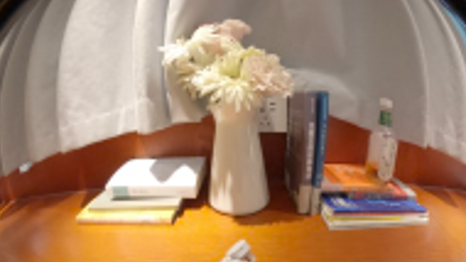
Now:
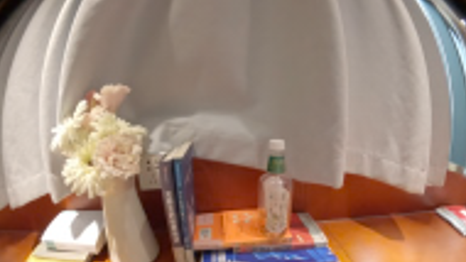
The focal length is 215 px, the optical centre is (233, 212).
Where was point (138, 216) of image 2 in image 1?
[259, 153]
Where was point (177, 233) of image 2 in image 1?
[311, 169]
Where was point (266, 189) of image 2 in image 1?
[377, 139]
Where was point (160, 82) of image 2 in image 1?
[270, 33]
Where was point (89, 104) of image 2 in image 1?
[213, 30]
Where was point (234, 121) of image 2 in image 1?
[336, 80]
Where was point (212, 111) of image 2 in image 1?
[317, 68]
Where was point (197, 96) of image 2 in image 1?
[304, 53]
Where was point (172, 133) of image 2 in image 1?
hidden
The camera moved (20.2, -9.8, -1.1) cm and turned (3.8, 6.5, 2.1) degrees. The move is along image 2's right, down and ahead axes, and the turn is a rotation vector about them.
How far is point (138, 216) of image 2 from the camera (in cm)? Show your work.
Same point in image 1: (259, 153)
Lens distortion: too large to triangulate
Estimated depth ≈ 42.6 cm
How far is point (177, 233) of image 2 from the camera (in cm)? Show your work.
Same point in image 1: (311, 169)
Lens distortion: too large to triangulate
Estimated depth ≈ 39.9 cm
